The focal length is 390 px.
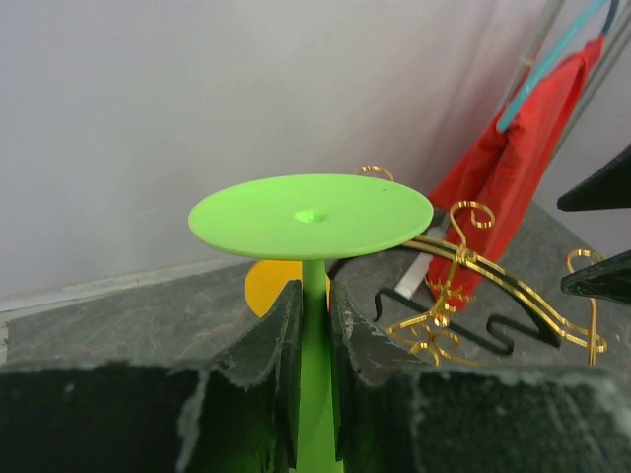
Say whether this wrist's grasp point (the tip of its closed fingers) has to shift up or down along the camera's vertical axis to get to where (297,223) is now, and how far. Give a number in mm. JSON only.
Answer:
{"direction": "up", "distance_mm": 23}

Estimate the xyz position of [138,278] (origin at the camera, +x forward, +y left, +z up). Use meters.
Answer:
(0.617, 0.295, -0.068)

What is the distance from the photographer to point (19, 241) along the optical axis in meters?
0.502

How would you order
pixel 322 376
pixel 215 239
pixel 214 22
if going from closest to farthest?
pixel 215 239 → pixel 322 376 → pixel 214 22

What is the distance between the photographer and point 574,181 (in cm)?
92.5

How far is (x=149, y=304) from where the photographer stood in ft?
1.948

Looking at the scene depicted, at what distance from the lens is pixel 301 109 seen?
0.538 metres

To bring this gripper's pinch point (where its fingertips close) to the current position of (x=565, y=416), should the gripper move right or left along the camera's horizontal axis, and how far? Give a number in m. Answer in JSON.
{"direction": "right", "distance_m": 0.022}

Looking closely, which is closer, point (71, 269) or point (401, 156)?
point (71, 269)

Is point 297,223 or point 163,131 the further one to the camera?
point 163,131

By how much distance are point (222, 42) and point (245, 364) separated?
0.449 m

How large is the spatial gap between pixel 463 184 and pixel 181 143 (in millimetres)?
398

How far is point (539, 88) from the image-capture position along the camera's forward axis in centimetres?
45.7

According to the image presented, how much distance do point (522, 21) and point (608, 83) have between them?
35.9cm

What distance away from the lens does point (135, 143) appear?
47.3 centimetres

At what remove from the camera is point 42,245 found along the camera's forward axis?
1.702 ft

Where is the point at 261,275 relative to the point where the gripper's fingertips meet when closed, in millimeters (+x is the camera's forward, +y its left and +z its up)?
(186, 50, -15)

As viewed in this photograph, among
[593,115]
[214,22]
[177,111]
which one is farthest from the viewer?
[593,115]

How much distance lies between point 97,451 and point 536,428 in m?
0.034

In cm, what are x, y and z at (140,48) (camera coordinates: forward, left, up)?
(40.7, 19.4, 20.0)

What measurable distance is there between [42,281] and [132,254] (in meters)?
0.128

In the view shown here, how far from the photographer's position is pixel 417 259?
728 mm

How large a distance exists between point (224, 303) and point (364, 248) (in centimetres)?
55.4

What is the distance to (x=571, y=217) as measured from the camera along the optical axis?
933 mm

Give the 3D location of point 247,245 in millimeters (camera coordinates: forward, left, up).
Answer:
(102, 19, -3)

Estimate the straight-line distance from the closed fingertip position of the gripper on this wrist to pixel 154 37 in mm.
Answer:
386

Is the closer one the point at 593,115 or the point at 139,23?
the point at 139,23
